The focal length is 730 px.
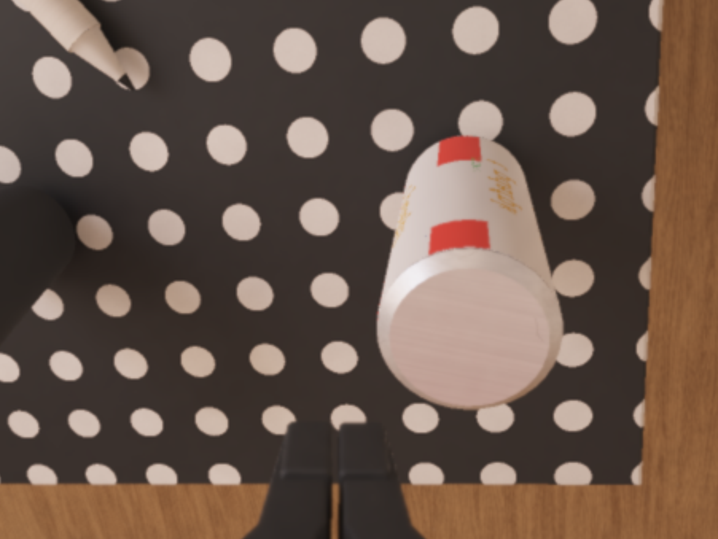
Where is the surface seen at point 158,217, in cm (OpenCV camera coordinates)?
(-9.8, -2.6, 35.4)

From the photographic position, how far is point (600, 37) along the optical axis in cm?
29.6

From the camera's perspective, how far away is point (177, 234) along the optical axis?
1.170 ft

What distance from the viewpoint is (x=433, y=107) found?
316mm

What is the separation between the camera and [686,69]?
1.116m

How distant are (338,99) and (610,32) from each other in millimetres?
115

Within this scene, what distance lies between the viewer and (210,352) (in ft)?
1.257

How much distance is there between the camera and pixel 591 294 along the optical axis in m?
0.343

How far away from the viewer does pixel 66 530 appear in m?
1.699

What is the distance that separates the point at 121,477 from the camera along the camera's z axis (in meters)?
0.428

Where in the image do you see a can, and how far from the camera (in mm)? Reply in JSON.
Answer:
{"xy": [468, 280], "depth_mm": 201}

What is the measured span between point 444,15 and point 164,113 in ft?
0.435

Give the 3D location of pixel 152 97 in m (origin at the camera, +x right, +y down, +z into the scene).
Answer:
(-0.094, -0.078, 0.329)

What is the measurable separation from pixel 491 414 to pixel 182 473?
181mm
